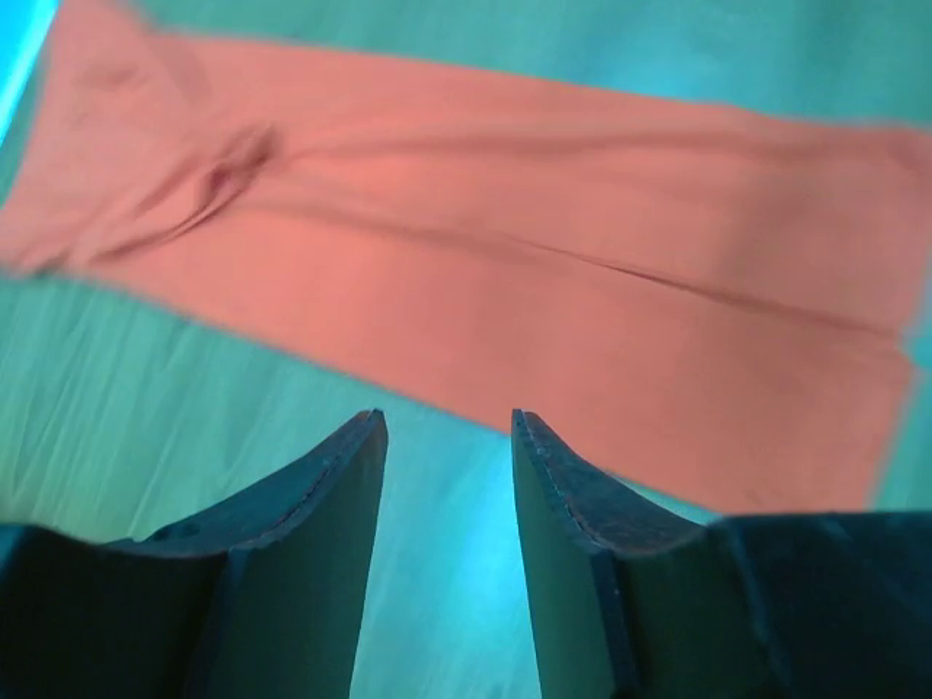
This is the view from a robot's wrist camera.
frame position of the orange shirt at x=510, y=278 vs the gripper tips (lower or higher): Higher.
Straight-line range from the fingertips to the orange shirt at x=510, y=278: 19 cm.
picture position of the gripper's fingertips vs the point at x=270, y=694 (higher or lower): Higher.
